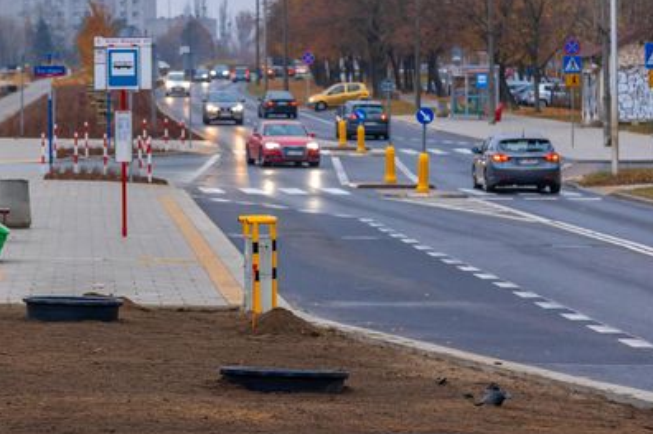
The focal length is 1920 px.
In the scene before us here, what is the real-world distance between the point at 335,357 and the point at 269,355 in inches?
21.3

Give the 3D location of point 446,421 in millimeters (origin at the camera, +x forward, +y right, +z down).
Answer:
(12081, 751, 1283)

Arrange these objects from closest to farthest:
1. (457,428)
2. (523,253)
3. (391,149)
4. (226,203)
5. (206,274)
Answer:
(457,428), (206,274), (523,253), (226,203), (391,149)

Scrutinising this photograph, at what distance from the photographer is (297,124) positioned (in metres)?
58.1

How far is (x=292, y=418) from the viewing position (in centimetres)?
1200

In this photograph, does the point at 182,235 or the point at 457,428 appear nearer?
the point at 457,428

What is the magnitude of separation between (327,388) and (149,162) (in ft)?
106

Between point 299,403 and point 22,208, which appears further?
point 22,208

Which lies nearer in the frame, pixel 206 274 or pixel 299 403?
pixel 299 403

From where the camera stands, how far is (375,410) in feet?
41.1

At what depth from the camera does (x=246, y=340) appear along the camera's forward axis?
16633 mm

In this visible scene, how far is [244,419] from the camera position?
11.8m

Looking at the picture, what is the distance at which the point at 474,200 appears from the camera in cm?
4199

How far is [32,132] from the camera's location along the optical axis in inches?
3037

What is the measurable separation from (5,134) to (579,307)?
56.5m

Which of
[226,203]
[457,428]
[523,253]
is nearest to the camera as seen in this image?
[457,428]

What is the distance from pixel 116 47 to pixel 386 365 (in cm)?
1466

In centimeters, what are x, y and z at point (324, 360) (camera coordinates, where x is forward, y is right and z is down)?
(1547, -2, 115)

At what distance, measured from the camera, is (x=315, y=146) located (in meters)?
56.1

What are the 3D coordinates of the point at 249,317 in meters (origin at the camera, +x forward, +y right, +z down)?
(18.32, -0.73, 0.96)

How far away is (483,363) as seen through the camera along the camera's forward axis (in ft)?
50.6

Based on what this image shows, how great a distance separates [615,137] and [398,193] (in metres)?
6.81

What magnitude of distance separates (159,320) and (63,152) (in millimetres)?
45400
